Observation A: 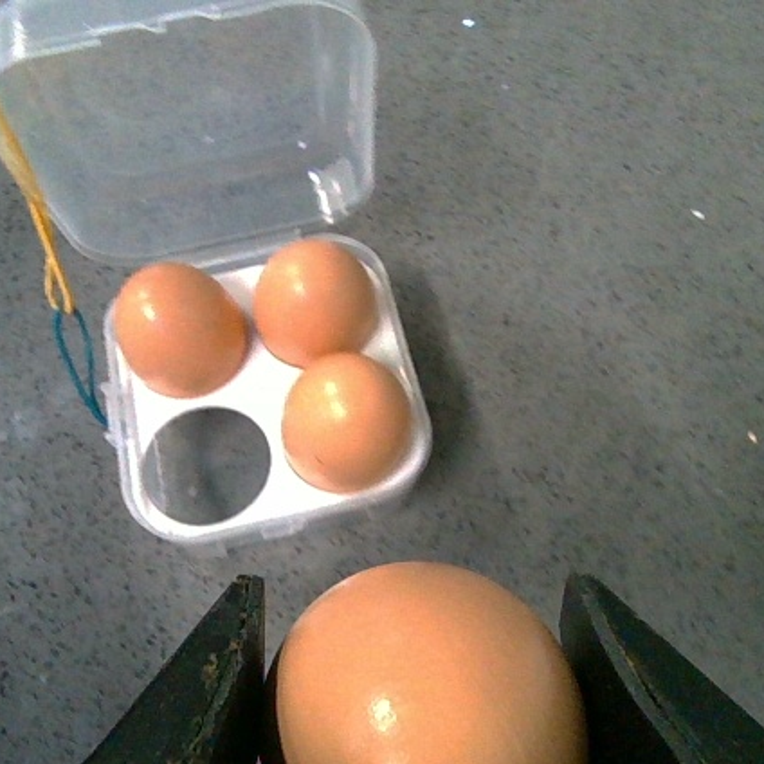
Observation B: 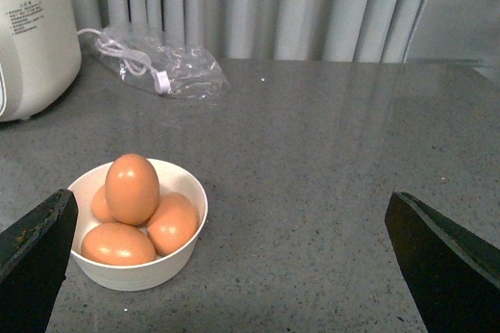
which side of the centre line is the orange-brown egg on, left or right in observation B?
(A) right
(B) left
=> (B) left
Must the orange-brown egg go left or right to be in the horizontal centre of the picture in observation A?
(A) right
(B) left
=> (A) right
